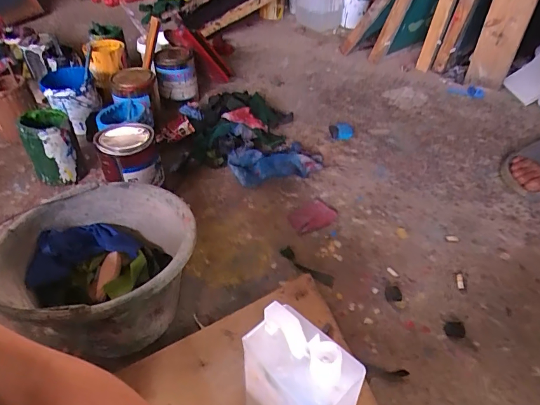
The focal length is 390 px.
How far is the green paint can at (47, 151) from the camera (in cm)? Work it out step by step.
Opposite edges: (38, 108), (59, 185)
Physical size ~ 16.9 cm
Size in pixels = sqrt((59 - 38)**2 + (185 - 108)**2) = 80 px
Depth = focal length * physical size / size in pixels = 390 * 16.9 / 80 = 82.4 cm
